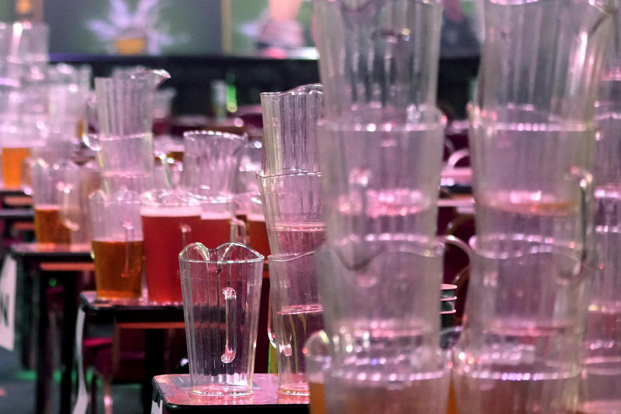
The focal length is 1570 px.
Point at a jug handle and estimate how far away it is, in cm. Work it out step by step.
Pixel: (585, 213)
Edges: (582, 168), (585, 273)
Size in the image = √((585 − 582)² + (273 − 168)²) = 105 px
Actual size ≈ 12.5 cm
Distance from the camera = focal length × actual size / size in the image = 1570 × 12.5 / 105 = 186.9 cm
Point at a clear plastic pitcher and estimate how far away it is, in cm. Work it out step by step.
Pixel: (221, 317)
Edges: (221, 246), (222, 396)
Size in the image = √((222 − 221)² + (396 − 246)²) = 150 px
Actual size ≈ 22.4 cm
Distance from the camera = focal length × actual size / size in the image = 1570 × 22.4 / 150 = 234.5 cm
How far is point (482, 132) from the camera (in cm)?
186.8
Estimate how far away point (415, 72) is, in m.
1.884
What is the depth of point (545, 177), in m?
1.854
